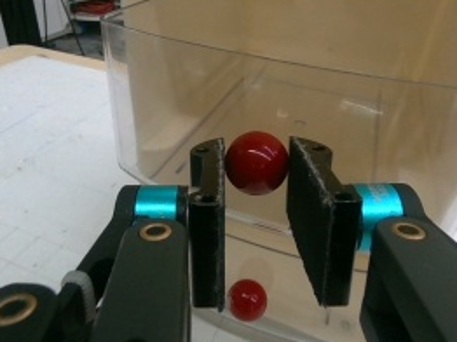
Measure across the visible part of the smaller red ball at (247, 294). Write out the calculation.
Actual span ≈ 1.6 cm
Edge pixels: (247, 280), (247, 320)
Span in pixels = 320 − 280 = 40 px
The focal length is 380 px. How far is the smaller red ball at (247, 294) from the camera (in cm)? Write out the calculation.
Distance from the camera = focal length × actual span ÷ span in pixels = 380 × 1.6 ÷ 40 = 15.2 cm
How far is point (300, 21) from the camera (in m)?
0.266
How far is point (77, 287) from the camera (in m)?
0.063
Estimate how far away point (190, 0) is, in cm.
18.7
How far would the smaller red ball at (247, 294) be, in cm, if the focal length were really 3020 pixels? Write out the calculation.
Distance from the camera = focal length × actual span ÷ span in pixels = 3020 × 1.6 ÷ 40 = 120.8 cm
